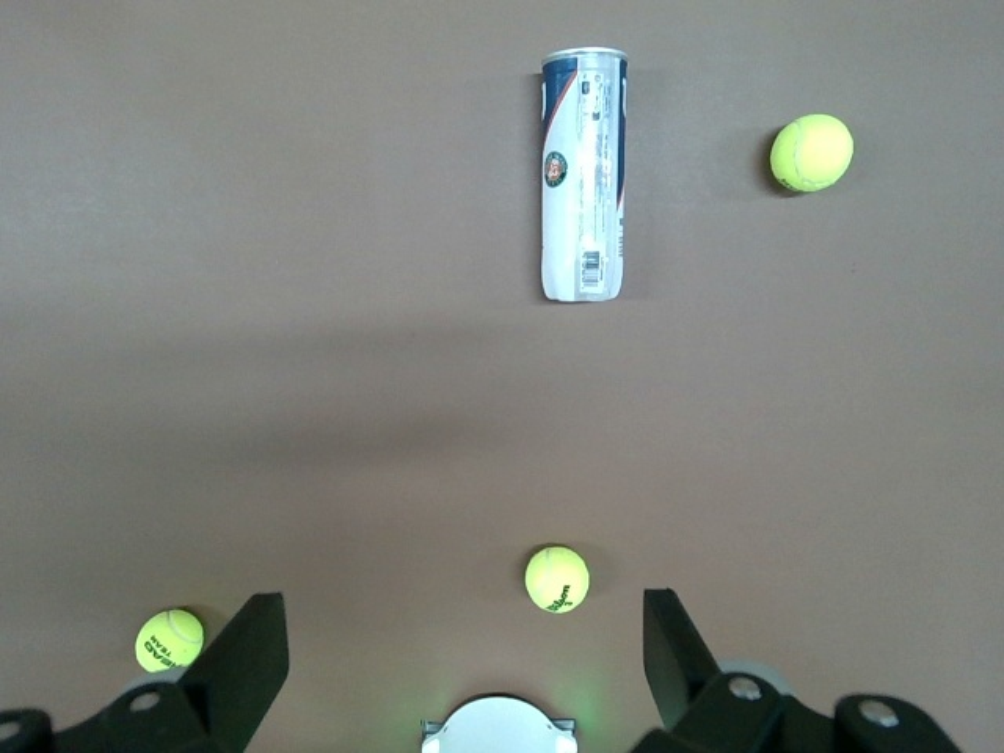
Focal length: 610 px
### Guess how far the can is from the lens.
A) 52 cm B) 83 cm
A

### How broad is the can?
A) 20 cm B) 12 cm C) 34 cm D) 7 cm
D

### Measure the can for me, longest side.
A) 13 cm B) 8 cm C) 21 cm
C

